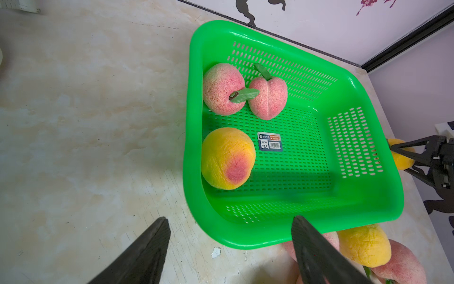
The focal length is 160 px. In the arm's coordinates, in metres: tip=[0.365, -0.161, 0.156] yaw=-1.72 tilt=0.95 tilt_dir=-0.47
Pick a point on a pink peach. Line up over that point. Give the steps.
Pink peach: at (223, 79)
Going straight down, the gripper lands at: (206, 222)
Offset right in the picture ≈ 0.019 m
Offset up in the picture ≈ 0.163 m
Picture right, in the arm's axes = (cos(yaw), sin(yaw)) = (cos(-1.72), sin(-1.72)) = (-0.149, -0.989)
Picture up, in the arm's axes = (-sin(yaw), cos(yaw)) = (0.989, -0.149)
Move = offset right × picture right + offset up × picture up = 0.019 × (-0.149, -0.989) + 0.163 × (0.989, -0.149) = (0.158, -0.043) m
Target = tip + move = (0.365, -0.161) + (0.158, -0.043) = (0.523, -0.204) m
Distance to move = √(0.158² + (-0.043)²) = 0.164 m
Already lined up (within 0.02 m)? 0.164 ≥ 0.02, so no
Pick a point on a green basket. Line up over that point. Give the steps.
Green basket: at (331, 179)
Going straight down, the gripper lands at: (206, 222)
Offset right in the picture ≈ 0.304 m
Offset up in the picture ≈ 0.064 m
Picture right, in the arm's axes = (cos(yaw), sin(yaw)) = (cos(-1.72), sin(-1.72)) = (-0.149, -0.989)
Picture up, in the arm's axes = (-sin(yaw), cos(yaw)) = (0.989, -0.149)
Move = offset right × picture right + offset up × picture up = 0.304 × (-0.149, -0.989) + 0.064 × (0.989, -0.149) = (0.018, -0.310) m
Target = tip + move = (0.365, -0.161) + (0.018, -0.310) = (0.383, -0.471) m
Distance to move = √(0.018² + (-0.310)²) = 0.311 m
Already lined up (within 0.02 m)? 0.311 ≥ 0.02, so no
